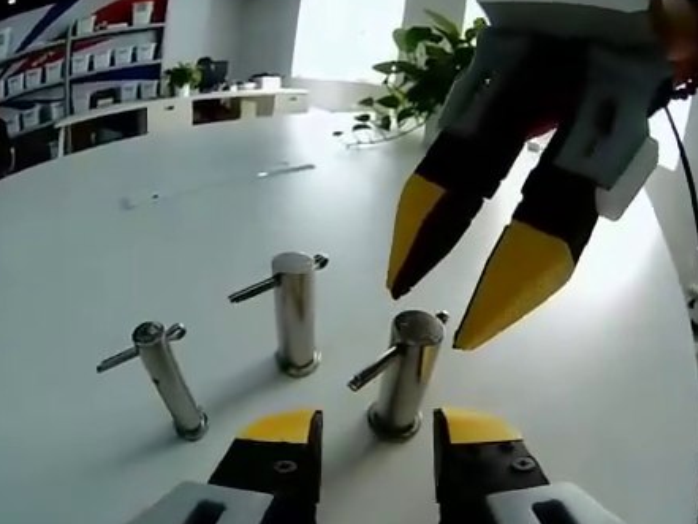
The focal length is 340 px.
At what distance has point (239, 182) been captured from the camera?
0.434 m

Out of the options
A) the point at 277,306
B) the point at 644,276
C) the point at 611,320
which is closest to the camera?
the point at 277,306

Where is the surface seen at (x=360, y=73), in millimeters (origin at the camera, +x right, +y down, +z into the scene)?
(89, -1971, 3111)

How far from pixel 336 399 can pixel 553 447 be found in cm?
12.1

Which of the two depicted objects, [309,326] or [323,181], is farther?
[323,181]

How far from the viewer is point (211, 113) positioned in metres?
3.107

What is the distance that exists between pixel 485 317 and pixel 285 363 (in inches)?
4.49

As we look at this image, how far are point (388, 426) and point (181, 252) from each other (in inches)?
8.90

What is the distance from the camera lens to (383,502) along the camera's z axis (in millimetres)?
114

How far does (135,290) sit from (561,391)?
11.98 inches

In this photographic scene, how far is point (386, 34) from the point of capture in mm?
2724

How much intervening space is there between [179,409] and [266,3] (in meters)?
5.506

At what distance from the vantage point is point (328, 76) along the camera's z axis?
344.1 centimetres

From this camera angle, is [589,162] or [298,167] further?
[298,167]

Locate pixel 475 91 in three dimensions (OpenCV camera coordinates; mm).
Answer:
(51, -71, 118)

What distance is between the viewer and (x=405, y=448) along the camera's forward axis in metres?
0.138

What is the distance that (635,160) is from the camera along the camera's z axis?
72 millimetres

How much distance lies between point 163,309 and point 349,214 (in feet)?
0.726

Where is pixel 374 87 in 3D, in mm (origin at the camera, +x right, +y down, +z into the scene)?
(232, -1749, 3035)

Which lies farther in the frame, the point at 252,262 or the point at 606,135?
the point at 252,262

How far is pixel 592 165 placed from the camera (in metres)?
0.081

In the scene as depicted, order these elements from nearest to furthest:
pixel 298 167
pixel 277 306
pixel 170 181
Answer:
1. pixel 277 306
2. pixel 170 181
3. pixel 298 167

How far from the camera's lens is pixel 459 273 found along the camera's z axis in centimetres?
27.9
